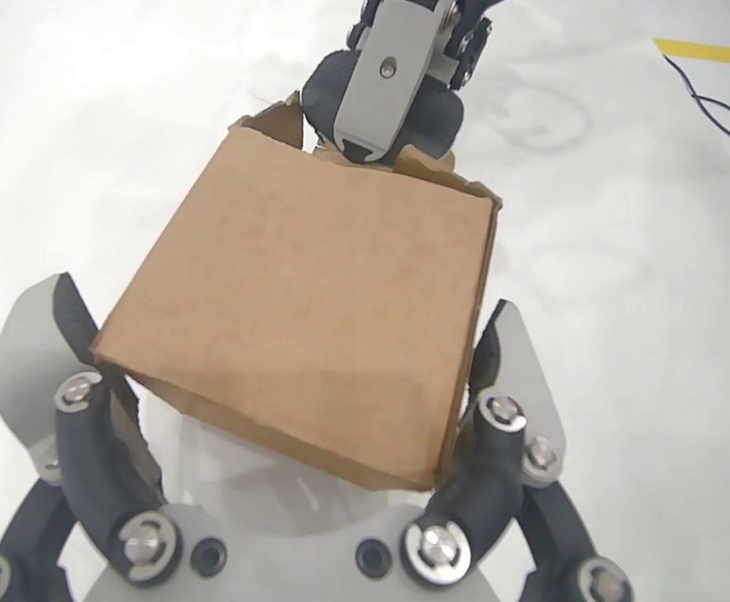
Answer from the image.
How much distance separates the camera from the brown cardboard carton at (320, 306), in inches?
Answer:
3.7
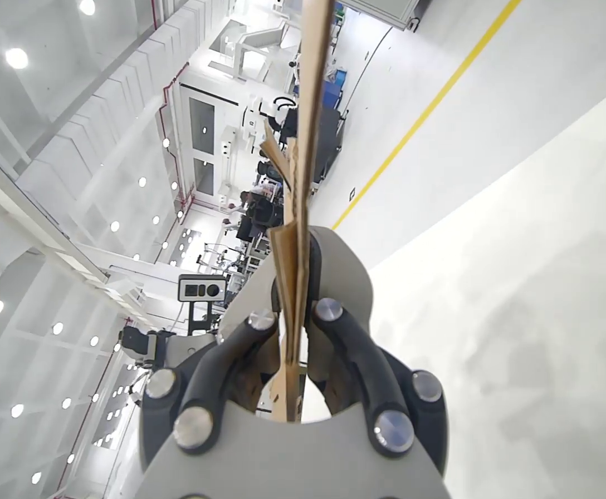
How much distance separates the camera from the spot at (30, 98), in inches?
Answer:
116.6
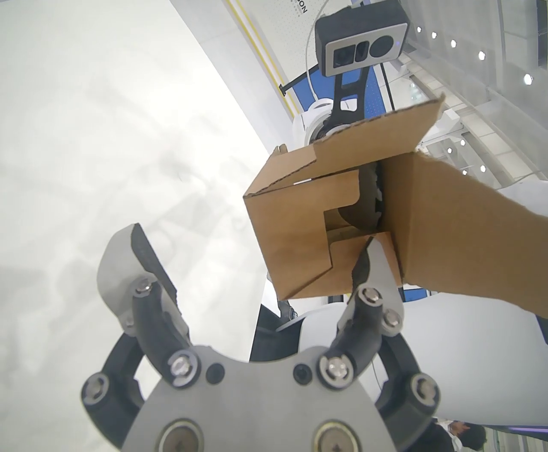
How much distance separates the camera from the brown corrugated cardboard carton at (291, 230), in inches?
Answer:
4.4
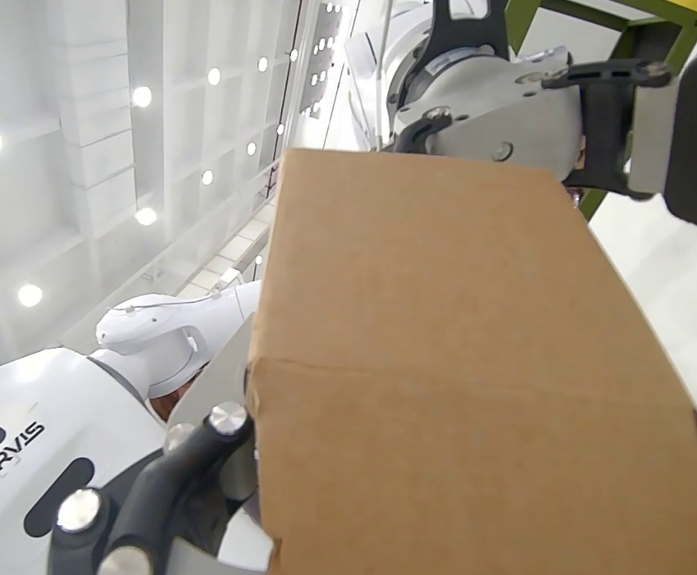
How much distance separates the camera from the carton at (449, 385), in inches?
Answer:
2.6
